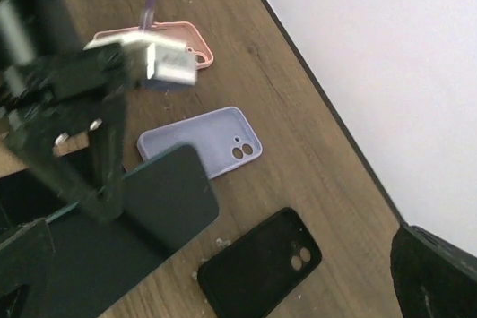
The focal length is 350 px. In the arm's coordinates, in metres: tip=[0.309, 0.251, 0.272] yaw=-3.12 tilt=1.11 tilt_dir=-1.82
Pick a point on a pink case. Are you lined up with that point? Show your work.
Pink case: pixel (183, 30)
Where the gripper would land if it went straight down: (93, 309)
Gap right in the picture ≈ 0.060 m
Gap up in the picture ≈ 0.364 m
Picture right, in the arm's axes = (cos(yaw), sin(yaw)) = (cos(-3.12), sin(-3.12)) = (-1.000, -0.022)
Picture up, in the arm's axes = (-sin(yaw), cos(yaw)) = (0.022, -1.000)
Move = gap right · picture right + gap up · picture up = 0.060 · (-1.000, -0.022) + 0.364 · (0.022, -1.000) = (-0.052, -0.365) m
New position = tip + move = (0.309, 0.251) + (-0.052, -0.365) = (0.257, -0.114) m
Distance to move = √((-0.052)² + (-0.365)²) = 0.369 m
Lined up (within 0.02 m)? 0.369 ≥ 0.02, so no
